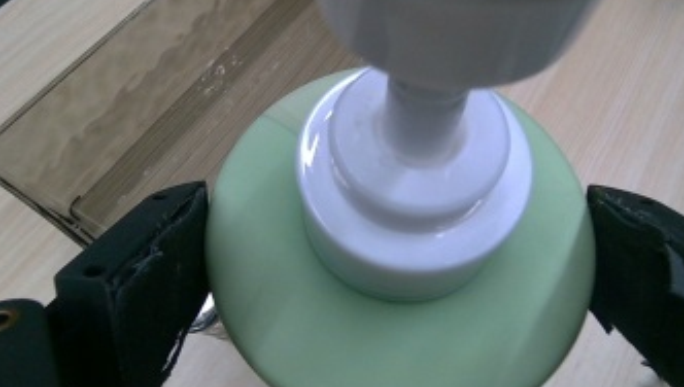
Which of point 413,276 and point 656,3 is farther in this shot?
point 656,3

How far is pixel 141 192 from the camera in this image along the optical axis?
298 millimetres

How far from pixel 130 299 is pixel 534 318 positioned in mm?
67

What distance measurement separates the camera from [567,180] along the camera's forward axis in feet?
0.29

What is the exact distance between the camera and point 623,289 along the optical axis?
80 millimetres

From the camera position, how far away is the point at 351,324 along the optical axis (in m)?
0.08

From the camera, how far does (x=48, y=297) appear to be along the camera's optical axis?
0.894ft

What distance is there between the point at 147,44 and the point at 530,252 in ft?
0.89

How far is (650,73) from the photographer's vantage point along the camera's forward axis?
1.049 feet

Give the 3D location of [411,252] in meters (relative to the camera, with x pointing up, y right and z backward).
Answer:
(-0.009, 0.010, -0.066)

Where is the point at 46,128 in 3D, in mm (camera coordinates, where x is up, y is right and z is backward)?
(36, -164, -251)

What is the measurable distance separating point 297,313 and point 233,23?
30.4 centimetres

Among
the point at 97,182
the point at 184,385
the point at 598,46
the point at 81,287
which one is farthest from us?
the point at 598,46

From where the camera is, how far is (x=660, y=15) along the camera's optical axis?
1.125 ft

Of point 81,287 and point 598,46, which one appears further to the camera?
point 598,46

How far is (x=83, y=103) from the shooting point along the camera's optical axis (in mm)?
263

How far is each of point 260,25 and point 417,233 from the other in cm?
32.6

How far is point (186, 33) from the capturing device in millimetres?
303

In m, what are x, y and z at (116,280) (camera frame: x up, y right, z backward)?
(-0.012, -0.032, -0.065)

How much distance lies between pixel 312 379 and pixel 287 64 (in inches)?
11.44

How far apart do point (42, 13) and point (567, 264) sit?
0.44m

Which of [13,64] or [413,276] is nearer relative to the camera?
[413,276]

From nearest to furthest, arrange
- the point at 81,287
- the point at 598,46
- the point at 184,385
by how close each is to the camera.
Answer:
the point at 81,287 < the point at 184,385 < the point at 598,46
